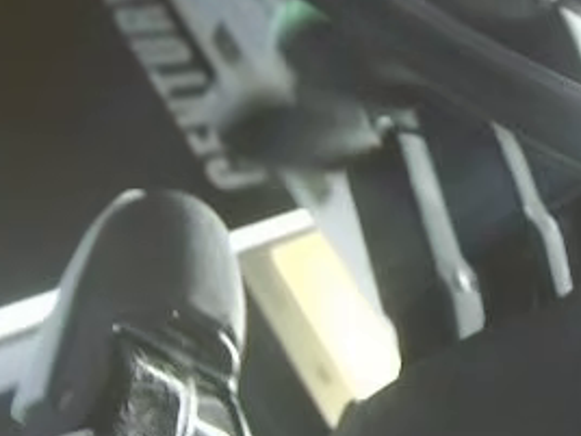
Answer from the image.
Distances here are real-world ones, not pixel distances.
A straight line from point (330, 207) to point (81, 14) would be 14.4 cm long.
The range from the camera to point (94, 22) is 34.4 cm.
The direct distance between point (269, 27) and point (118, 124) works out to 7.7 cm.
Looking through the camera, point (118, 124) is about 32.4 cm away.
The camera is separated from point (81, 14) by 34.3 cm.
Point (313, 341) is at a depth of 34.2 cm.
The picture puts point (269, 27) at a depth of 30.6 cm.
